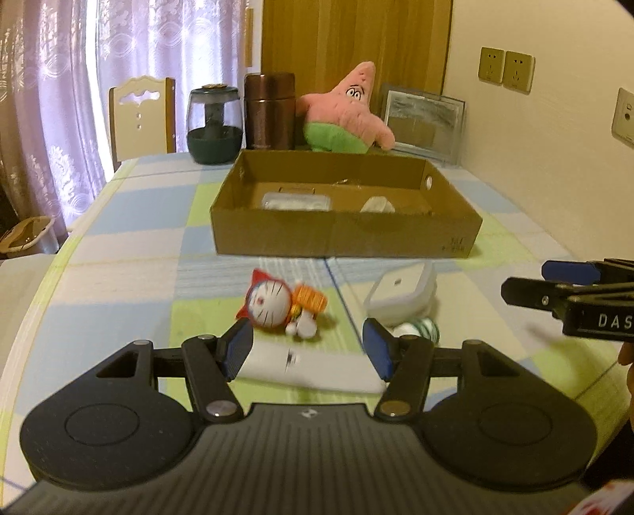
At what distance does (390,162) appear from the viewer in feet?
1.63

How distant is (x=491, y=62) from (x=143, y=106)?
1.26 m

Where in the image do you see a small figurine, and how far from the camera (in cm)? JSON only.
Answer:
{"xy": [273, 304], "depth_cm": 24.2}

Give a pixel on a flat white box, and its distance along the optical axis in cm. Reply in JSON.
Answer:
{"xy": [313, 366], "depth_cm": 22.3}

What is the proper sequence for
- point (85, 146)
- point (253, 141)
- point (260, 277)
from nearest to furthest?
point (260, 277), point (253, 141), point (85, 146)

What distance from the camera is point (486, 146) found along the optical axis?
58.4 cm

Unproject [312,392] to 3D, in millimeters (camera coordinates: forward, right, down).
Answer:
(216, 3, 112)

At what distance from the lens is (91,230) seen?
36.9 cm

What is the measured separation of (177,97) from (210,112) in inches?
37.61

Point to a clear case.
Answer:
[295,201]

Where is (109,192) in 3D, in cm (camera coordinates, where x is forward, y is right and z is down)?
(47.0, -38.5, -11.4)

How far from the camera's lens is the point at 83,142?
115.7 centimetres

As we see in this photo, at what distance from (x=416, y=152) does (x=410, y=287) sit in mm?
548

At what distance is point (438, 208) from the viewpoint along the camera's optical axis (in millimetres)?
451

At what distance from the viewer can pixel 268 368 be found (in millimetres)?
217

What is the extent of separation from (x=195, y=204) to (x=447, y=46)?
0.77m

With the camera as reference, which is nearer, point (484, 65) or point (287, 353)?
point (287, 353)

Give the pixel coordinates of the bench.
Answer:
(23, 281)

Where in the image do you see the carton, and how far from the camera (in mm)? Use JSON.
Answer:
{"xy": [344, 238], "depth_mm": 338}

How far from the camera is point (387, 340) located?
0.11 meters

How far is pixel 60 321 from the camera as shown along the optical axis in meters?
0.23

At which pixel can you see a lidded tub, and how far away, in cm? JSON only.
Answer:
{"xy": [399, 291], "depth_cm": 25.0}

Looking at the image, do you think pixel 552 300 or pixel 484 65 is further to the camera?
pixel 484 65
